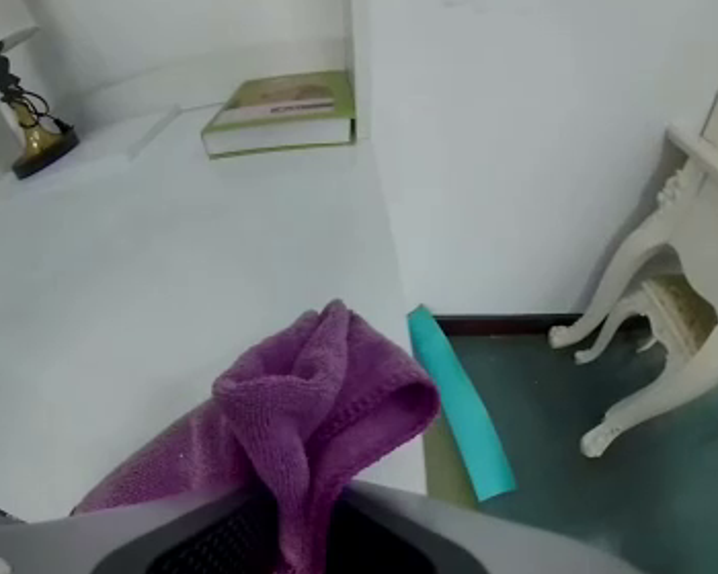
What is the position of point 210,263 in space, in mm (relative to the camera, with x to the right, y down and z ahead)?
(-101, -18, 198)

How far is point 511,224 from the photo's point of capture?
2.394 feet

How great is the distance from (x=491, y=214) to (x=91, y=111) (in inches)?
33.75

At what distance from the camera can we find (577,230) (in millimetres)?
745

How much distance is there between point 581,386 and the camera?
3.046 feet

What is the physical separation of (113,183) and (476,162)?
0.62 metres

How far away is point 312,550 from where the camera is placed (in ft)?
0.26

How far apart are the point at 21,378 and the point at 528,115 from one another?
0.79 metres

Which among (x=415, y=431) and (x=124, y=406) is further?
(x=124, y=406)

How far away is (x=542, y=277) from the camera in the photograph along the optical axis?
34.12 inches

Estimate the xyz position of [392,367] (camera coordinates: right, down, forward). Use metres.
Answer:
(0.012, 0.028, 0.104)

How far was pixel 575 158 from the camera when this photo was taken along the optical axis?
604mm

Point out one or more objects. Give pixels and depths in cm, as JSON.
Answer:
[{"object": "purple cloth", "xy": [306, 408], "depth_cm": 8.9}]

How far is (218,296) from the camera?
178mm

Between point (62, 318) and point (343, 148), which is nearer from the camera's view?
point (62, 318)

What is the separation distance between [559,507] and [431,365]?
562 mm

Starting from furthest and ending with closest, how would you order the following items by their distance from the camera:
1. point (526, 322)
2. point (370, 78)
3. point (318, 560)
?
point (526, 322)
point (370, 78)
point (318, 560)

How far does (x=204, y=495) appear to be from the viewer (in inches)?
2.75
